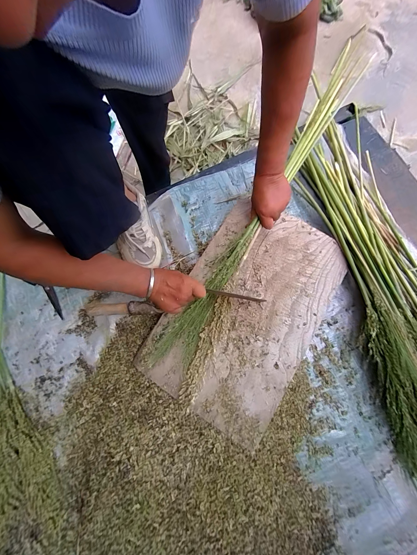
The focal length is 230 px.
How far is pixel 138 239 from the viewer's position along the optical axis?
0.53m

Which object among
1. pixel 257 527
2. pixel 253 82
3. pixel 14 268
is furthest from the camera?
pixel 253 82

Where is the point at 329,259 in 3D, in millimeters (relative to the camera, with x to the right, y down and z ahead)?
(280, -42, 525)

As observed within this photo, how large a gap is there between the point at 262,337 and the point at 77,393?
43.7 cm

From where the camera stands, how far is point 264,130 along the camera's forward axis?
394mm

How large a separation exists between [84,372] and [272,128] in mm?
633

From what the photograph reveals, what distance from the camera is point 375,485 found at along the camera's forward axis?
47.9 cm

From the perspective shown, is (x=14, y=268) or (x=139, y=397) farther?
(x=139, y=397)

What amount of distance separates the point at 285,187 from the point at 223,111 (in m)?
1.08

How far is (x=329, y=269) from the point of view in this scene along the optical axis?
0.52 m

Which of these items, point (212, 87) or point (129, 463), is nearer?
point (129, 463)

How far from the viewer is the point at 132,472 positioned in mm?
445

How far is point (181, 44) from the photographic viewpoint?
261 millimetres

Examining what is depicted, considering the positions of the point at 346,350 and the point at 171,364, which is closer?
the point at 171,364

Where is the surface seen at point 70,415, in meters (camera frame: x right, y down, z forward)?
(-0.303, 0.304, 0.502)

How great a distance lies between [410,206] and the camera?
1.947ft

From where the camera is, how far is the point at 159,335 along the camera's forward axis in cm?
49.5

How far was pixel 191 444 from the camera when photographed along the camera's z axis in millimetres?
466

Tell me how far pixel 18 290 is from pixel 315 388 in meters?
0.74

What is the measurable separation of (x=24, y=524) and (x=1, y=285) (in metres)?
0.51

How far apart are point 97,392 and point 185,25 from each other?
637 mm

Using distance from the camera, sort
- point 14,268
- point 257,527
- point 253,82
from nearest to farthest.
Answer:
point 14,268, point 257,527, point 253,82

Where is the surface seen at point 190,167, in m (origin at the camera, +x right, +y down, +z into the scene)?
(-0.092, -0.568, 1.170)
